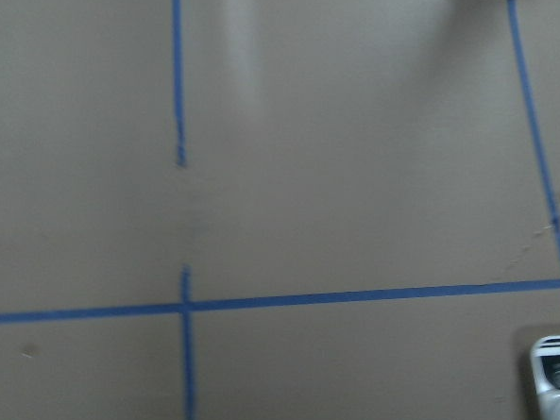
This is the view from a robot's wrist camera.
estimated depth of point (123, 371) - 43.4 cm.
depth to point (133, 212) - 46.5 cm.
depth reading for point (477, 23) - 51.4 cm.
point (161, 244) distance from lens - 45.9 cm.
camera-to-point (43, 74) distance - 49.4 cm.
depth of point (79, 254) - 45.6 cm.
